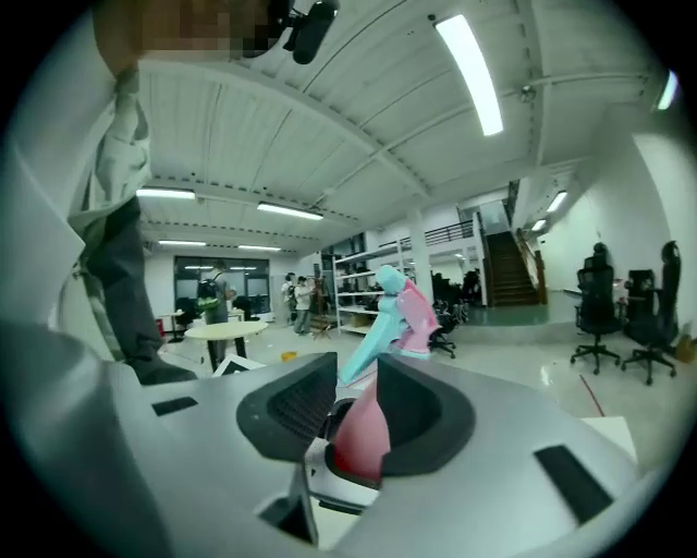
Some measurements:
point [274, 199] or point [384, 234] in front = point [274, 199]
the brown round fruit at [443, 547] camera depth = can't see any brown round fruit
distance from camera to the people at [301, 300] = 4.11 metres
